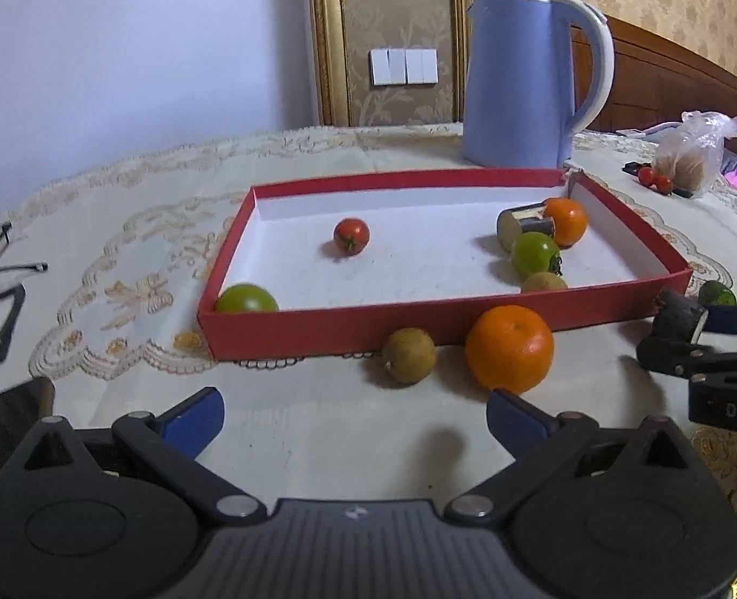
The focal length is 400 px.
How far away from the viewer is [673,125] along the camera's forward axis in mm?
1069

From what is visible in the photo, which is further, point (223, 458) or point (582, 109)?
point (582, 109)

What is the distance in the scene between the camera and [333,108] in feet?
2.800

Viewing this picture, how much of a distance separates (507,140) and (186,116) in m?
0.780

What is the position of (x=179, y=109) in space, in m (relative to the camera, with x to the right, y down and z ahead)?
(-0.460, -0.465, 0.824)

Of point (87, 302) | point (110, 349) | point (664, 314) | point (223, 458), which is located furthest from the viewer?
point (87, 302)

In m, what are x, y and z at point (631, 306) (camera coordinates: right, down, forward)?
(0.164, 0.005, 0.211)

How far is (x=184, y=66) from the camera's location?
0.772 meters

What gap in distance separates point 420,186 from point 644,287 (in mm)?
214

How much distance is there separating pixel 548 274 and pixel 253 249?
0.217 metres

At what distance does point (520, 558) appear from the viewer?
49mm

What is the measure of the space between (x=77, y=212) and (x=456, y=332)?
1.709 feet

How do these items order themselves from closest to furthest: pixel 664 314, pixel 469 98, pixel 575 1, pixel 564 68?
pixel 664 314 < pixel 575 1 < pixel 564 68 < pixel 469 98

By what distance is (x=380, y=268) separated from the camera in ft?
0.912

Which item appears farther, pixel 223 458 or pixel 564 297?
pixel 564 297

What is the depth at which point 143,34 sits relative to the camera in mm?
689

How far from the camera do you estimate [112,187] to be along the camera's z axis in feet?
1.648

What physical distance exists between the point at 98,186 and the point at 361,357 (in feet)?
1.853

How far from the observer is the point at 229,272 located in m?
0.250

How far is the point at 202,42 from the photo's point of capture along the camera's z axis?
75.5 cm

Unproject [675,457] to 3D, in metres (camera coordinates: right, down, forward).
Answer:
(0.068, 0.035, 0.063)

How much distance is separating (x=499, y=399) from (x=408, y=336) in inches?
2.89

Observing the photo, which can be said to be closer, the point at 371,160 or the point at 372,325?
the point at 372,325
